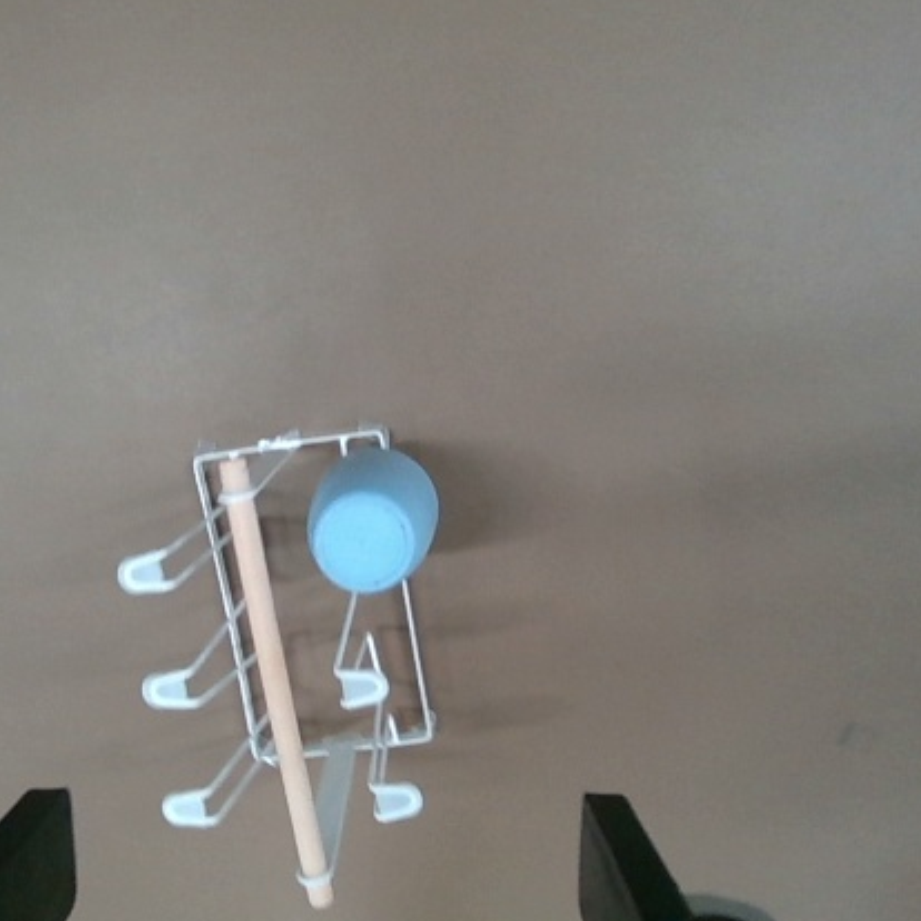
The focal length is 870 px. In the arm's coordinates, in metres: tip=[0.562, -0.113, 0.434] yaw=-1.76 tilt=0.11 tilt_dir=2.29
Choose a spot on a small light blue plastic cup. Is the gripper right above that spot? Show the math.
Small light blue plastic cup: pixel (377, 499)
Where the gripper would land: (399, 544)
Gap right in the image ≈ -0.011 m
Gap up in the image ≈ 0.023 m
Image right, in the arm's axes = (cos(yaw), sin(yaw)) = (cos(-1.76), sin(-1.76)) = (-0.188, -0.982)
Image up, in the arm's axes = (-sin(yaw), cos(yaw)) = (0.982, -0.188)
Move = gap right × image right + gap up × image up = -0.011 × (-0.188, -0.982) + 0.023 × (0.982, -0.188) = (0.025, 0.006) m
New position = tip + move = (0.562, -0.113) + (0.025, 0.006) = (0.587, -0.107) m
Length of the move = √(0.025² + 0.006²) = 0.026 m
Lined up (within 0.02 m)? 0.026 ≥ 0.02, so no
